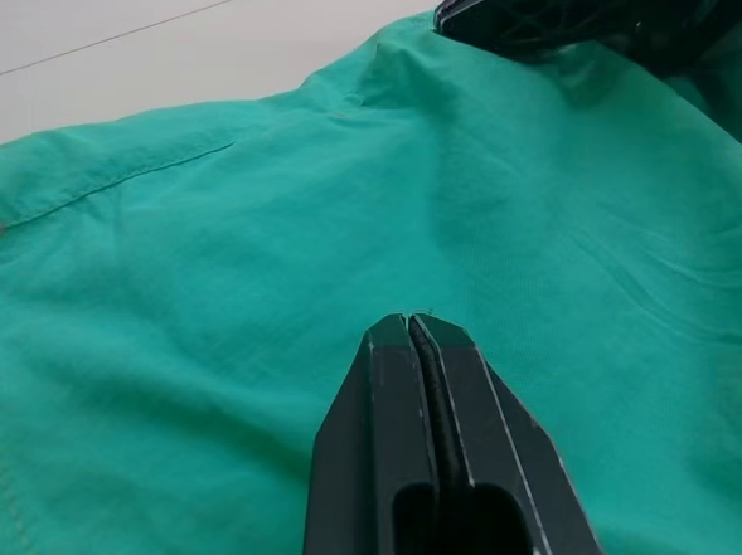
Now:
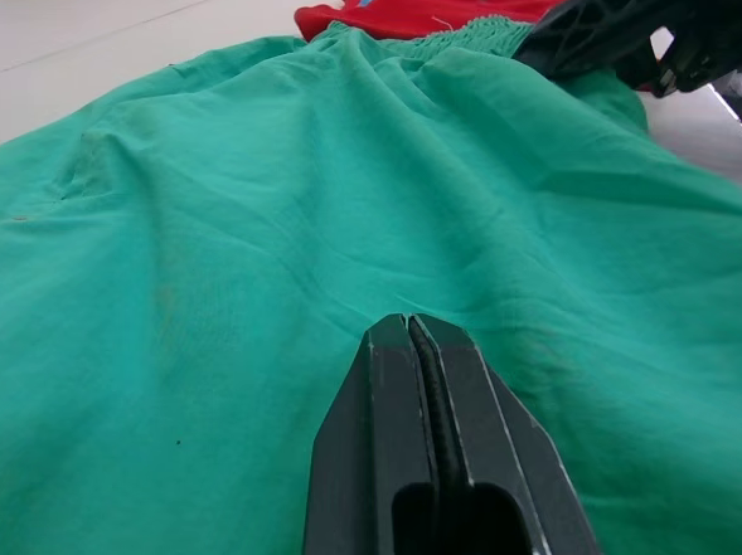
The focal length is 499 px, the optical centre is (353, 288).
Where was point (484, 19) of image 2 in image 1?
out of view
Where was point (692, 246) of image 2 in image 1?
out of view
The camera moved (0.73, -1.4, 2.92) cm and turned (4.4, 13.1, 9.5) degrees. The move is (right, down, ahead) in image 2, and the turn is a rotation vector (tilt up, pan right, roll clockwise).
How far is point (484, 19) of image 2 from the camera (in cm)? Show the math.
In image 1: out of view, so can't triangulate
Estimated depth ≈ 23.2 cm
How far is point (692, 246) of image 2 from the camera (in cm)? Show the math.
In image 1: out of view, so can't triangulate
Estimated depth ≈ 11.8 cm
